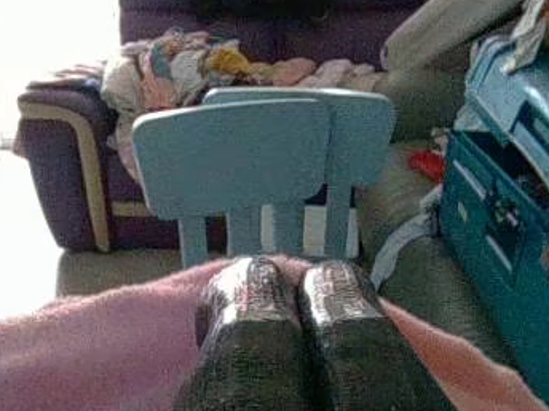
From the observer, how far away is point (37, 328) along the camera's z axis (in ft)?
0.364

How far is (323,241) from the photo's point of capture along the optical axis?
1344 mm

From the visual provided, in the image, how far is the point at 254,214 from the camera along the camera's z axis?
121.4 cm

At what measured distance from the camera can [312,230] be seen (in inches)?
54.49

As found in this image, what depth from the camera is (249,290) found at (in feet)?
0.277

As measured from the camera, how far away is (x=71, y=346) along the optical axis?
107 millimetres

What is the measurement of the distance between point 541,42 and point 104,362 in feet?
2.883

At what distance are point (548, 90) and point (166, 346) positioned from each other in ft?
2.522

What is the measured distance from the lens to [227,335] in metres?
0.072

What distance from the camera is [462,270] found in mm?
966

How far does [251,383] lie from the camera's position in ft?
0.209

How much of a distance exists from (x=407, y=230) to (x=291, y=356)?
3.605ft

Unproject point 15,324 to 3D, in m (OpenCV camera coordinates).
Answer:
(-0.046, 0.021, 0.113)

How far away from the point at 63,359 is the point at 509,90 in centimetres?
84.2

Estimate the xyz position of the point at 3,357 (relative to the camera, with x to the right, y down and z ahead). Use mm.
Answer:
(-46, 26, 106)

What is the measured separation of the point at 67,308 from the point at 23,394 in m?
0.019

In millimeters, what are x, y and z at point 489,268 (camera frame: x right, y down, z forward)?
(270, 81, 839)

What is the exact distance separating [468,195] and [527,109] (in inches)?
6.73
